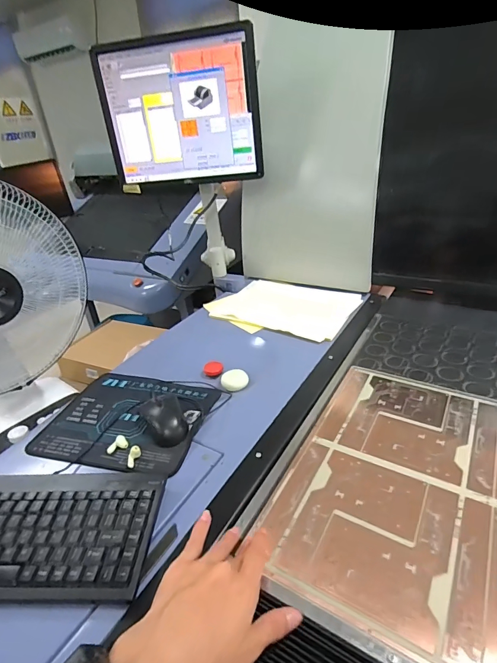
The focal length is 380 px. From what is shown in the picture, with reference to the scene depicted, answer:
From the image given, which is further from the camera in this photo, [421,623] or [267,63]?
[267,63]

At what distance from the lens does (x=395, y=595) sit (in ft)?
1.20

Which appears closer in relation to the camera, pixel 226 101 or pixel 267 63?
pixel 226 101

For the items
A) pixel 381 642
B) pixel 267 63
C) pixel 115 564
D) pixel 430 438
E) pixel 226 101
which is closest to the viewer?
pixel 381 642

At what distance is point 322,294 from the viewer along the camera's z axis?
99.0 centimetres

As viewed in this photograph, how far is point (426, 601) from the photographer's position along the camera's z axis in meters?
0.36

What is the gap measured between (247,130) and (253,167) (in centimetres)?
8.1

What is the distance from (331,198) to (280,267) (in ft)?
0.74

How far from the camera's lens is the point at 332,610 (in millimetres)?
356

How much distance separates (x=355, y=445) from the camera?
532 millimetres

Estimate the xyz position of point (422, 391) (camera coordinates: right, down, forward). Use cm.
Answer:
(28.4, 9.7, 61.7)

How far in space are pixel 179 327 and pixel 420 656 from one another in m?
0.69

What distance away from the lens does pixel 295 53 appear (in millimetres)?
909

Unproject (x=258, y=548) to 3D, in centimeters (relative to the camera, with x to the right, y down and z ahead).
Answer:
(1.0, 21.6, 37.7)

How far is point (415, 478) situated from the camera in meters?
0.48

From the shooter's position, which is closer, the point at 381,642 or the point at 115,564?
the point at 381,642

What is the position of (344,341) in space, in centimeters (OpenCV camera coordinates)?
(19.6, 2.1, 77.2)

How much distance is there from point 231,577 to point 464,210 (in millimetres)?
1641

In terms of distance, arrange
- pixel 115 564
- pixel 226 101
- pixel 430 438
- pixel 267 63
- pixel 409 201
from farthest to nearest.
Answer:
pixel 409 201 → pixel 267 63 → pixel 226 101 → pixel 430 438 → pixel 115 564

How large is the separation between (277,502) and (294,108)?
0.88 m

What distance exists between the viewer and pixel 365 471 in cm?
49.1

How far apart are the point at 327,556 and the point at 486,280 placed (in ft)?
5.11

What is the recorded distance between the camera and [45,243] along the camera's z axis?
89.7cm
